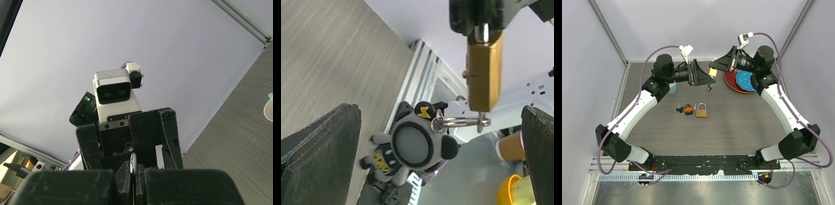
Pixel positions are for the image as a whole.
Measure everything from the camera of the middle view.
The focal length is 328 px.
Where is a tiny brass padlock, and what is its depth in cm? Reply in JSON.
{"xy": [483, 76], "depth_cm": 11.5}
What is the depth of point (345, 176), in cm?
12.5
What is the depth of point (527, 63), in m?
0.873
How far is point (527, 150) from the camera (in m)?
0.137
